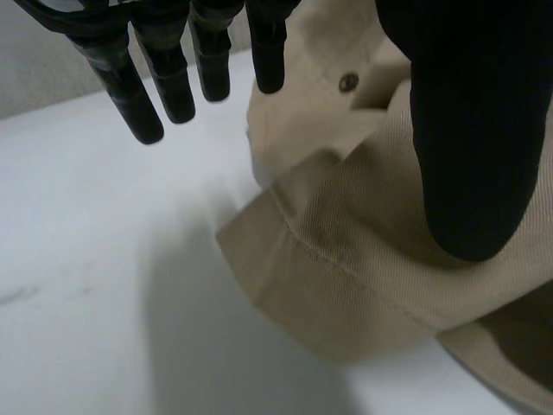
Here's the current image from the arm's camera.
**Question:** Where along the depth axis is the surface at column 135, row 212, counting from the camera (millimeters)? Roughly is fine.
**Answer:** 257mm

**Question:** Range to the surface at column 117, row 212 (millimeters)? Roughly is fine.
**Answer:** 262mm

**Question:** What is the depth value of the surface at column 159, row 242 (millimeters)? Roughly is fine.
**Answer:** 219mm

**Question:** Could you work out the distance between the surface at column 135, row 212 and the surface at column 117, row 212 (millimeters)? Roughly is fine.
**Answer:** 17mm

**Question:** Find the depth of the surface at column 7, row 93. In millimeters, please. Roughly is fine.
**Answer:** 620mm

